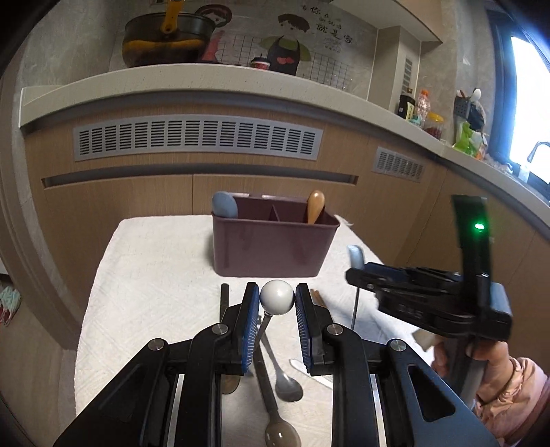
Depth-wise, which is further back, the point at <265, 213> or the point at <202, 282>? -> point at <265, 213>
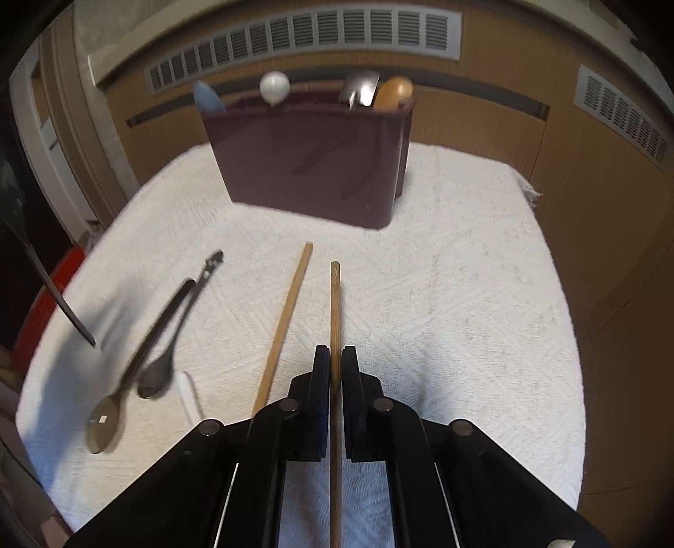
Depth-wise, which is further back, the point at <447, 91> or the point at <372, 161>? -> point at <447, 91>
